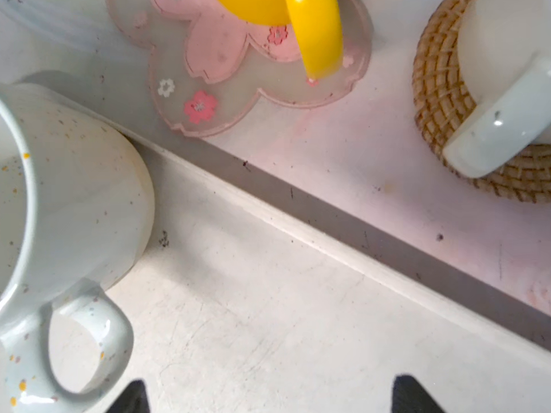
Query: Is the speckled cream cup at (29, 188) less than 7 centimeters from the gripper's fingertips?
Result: No.
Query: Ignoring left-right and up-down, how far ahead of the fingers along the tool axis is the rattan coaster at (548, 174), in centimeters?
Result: 9.5 centimeters.
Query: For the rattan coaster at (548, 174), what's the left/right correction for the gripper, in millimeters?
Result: Right by 128 millimeters.
